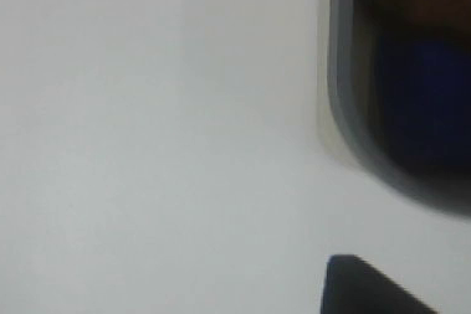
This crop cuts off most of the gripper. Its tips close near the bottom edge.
Am I, at my fingertips, closer than 60 centimetres to the dark blue mass @ (456, 109)?
(A) No (B) Yes
-> B
